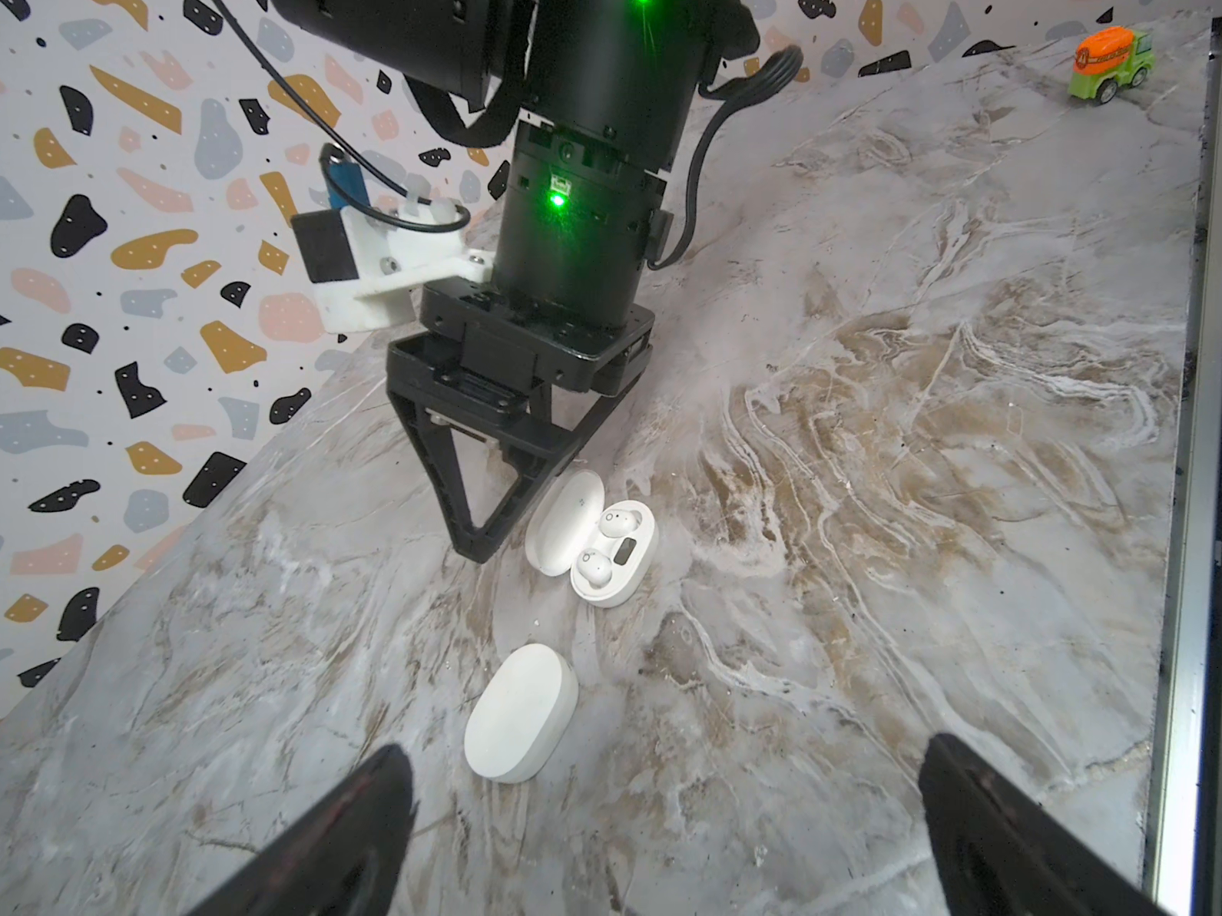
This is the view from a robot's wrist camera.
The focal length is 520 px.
In photo terms, if a rope tied to the orange-and-green toy truck is pulled leftwards, does the orange-and-green toy truck move away from the centre or toward the centre?
Answer: toward the centre
If a printed copy of the photo were rotated by 180 degrees twice, where would the orange-and-green toy truck be, left or right?
Answer: right
